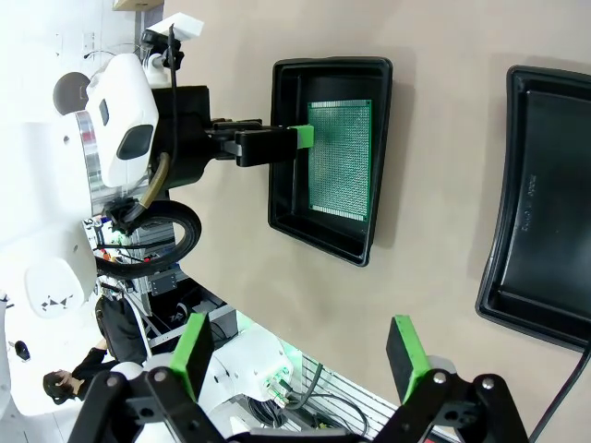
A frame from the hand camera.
Find the depth of the point at <35, 384>. [mm]
2140

Who is nearer to the camera, the point at <65, 40> or the point at <241, 391>?
point at <241, 391>

The point at <418, 242>: more than 100 millimeters from the lens or not? Return a boolean.
true

How far is the point at <223, 17> from where the picture was taken? [mm]
402

Quick one: depth of the point at <500, 34>? [mm]
186

Along the viewing direction, how far away is the point at <211, 180>? [mm]
520

